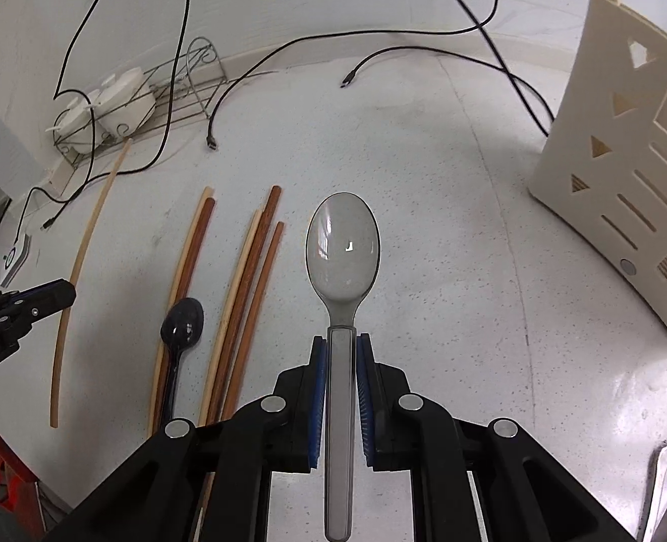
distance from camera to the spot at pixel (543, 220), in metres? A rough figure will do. 0.20m
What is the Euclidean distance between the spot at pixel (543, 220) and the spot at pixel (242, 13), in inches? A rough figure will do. 16in
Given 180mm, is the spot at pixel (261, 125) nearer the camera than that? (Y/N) N
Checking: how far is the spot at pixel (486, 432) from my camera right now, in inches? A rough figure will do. 3in
